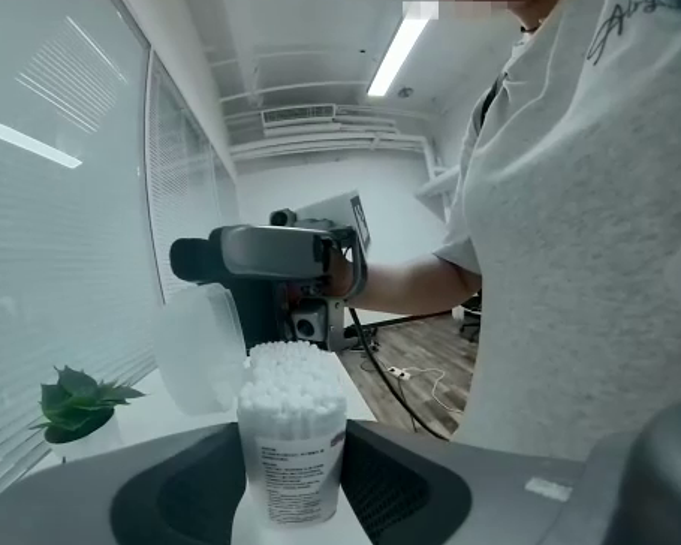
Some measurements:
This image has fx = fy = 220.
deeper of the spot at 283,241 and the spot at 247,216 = The spot at 247,216
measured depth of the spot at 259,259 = 0.12 m
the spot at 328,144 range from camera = 2.88 m
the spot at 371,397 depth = 1.61 m
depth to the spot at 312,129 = 2.62 m
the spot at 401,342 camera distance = 2.67 m
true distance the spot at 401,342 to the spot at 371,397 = 1.17 m
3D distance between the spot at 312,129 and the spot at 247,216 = 1.38 m
